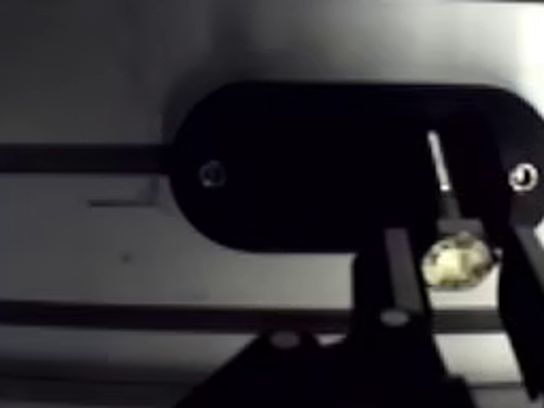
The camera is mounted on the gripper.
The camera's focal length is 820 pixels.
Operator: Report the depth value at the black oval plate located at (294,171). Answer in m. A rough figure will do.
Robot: 0.21 m
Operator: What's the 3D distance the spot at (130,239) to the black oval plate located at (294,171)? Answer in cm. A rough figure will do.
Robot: 5 cm
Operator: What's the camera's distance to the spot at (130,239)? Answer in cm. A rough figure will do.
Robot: 23 cm
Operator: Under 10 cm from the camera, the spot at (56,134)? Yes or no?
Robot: no
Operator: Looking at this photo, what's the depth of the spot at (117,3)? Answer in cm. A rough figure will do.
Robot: 20 cm
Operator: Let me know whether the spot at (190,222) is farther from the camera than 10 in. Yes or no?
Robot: no
